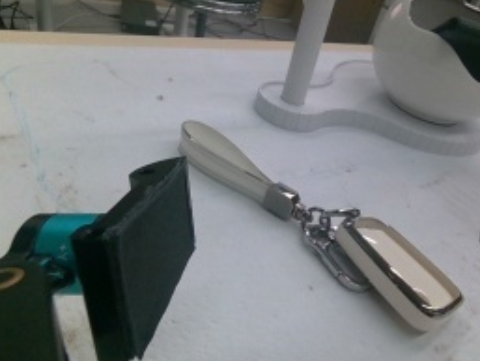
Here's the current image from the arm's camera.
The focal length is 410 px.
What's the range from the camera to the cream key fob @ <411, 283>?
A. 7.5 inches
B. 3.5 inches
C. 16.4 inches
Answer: A
